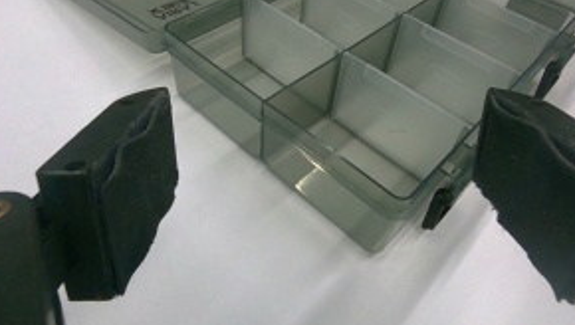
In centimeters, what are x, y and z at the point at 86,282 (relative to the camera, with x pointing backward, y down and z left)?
(-7.6, 2.1, 3.5)

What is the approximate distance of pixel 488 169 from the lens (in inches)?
3.85

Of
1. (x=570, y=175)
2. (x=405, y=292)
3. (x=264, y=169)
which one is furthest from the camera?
(x=264, y=169)

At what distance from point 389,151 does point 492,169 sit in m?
0.103

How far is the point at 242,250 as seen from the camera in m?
0.170

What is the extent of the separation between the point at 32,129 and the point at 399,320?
0.586 feet

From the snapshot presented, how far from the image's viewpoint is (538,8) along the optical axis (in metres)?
0.247

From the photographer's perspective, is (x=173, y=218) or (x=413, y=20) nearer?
(x=173, y=218)

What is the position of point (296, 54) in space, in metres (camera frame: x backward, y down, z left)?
(-0.210, -0.054, -0.004)

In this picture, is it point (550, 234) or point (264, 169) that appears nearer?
point (550, 234)

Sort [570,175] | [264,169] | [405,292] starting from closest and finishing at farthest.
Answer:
[570,175], [405,292], [264,169]

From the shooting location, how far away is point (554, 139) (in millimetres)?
79

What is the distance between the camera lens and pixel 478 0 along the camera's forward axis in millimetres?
228

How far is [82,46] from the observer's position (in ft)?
0.785

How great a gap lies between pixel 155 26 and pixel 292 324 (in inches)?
6.29

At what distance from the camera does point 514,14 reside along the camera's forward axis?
0.219 meters

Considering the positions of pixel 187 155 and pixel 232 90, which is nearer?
pixel 232 90

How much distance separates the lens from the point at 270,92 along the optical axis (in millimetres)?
227

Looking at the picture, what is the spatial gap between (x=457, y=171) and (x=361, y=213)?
38mm

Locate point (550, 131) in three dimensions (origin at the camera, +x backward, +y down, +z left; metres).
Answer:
(-0.080, -0.006, -0.050)

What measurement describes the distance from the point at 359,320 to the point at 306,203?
0.052 m

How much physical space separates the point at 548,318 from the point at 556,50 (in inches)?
5.14

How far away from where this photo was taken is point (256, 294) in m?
0.160
